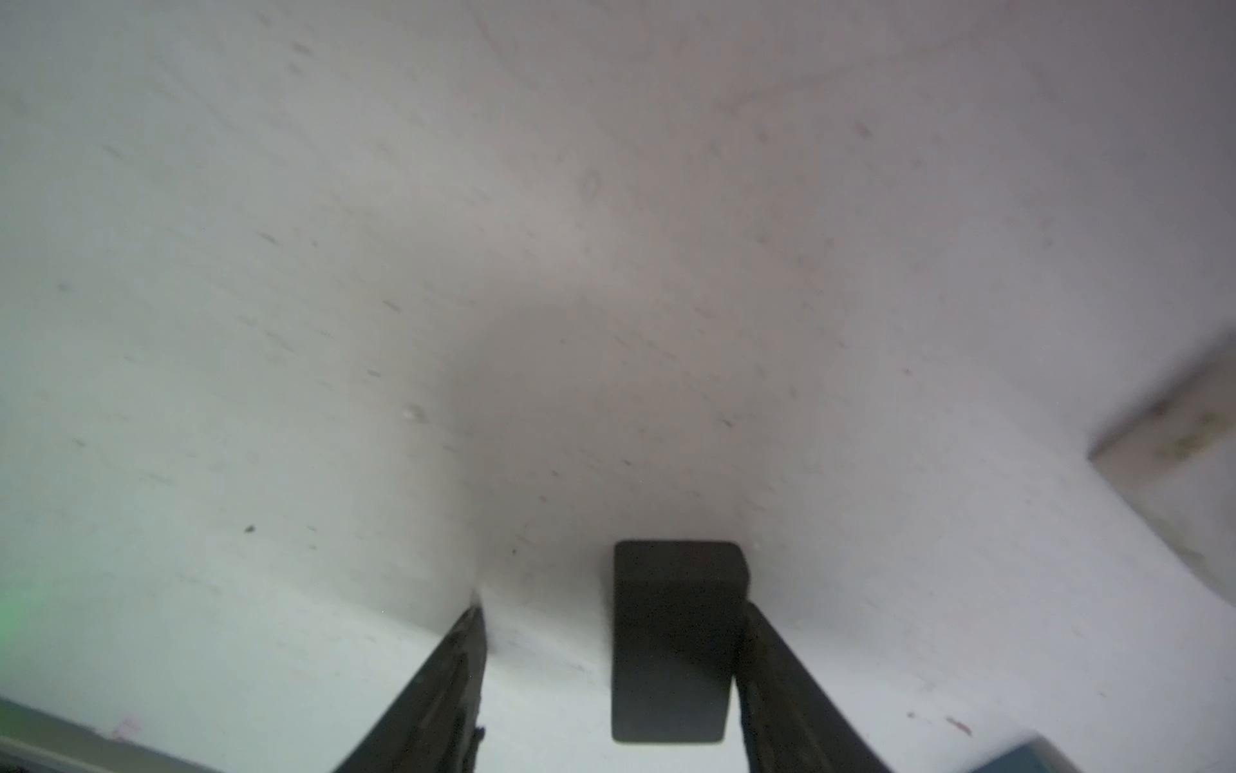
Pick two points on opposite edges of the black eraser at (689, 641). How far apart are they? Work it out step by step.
True span ≈ 2.4 cm
Edges: (614, 640), (739, 642)
Span in pixels = √((739 − 614)² + (642 − 640)²) = 125 px
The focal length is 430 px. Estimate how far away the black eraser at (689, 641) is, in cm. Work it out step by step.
Distance = focal length × true span ÷ span in pixels = 430 × 2.4 ÷ 125 = 8.3 cm
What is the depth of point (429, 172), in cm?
6.3
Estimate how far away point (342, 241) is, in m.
0.067
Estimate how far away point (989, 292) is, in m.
0.069
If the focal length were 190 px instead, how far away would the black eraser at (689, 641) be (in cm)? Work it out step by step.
Distance = focal length × true span ÷ span in pixels = 190 × 2.4 ÷ 125 = 3.6 cm
